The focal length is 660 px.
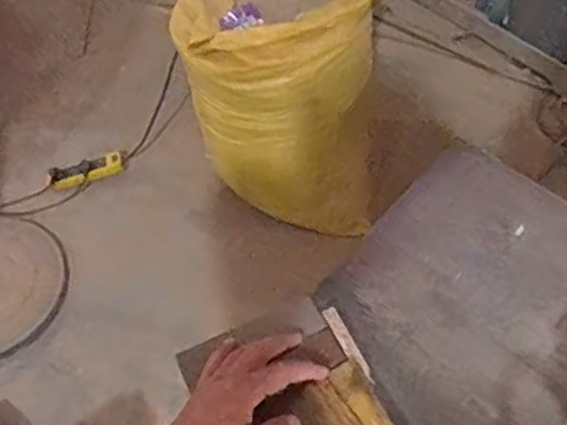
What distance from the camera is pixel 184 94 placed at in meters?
1.814

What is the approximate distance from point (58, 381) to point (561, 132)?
5.162ft

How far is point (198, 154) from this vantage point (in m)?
1.814

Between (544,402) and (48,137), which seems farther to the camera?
(48,137)

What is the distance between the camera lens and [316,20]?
4.395 feet

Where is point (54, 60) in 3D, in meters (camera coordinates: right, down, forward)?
(-0.748, -0.498, 2.210)

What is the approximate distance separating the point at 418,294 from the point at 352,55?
0.932 metres

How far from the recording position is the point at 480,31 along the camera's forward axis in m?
2.108

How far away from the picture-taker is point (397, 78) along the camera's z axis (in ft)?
7.745

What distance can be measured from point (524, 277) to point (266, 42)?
2.663 ft

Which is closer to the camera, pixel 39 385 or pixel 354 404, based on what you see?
pixel 354 404

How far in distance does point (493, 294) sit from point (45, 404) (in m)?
1.228

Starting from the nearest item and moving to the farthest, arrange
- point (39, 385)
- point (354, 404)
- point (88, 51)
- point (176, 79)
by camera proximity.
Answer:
point (354, 404), point (39, 385), point (176, 79), point (88, 51)

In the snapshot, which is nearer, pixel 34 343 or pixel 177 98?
pixel 34 343

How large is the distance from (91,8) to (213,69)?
3.514 feet

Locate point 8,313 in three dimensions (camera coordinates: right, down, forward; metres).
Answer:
(-0.663, 0.245, 1.625)

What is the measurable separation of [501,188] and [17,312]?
4.268ft

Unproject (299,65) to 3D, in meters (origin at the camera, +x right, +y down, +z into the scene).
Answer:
(0.033, -0.297, 1.333)

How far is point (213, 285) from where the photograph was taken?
5.643 feet

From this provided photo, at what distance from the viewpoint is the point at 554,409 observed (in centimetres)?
58.5

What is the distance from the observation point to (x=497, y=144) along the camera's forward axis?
2107mm

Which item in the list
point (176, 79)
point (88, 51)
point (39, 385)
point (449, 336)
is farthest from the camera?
point (88, 51)

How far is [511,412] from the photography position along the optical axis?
0.588 meters
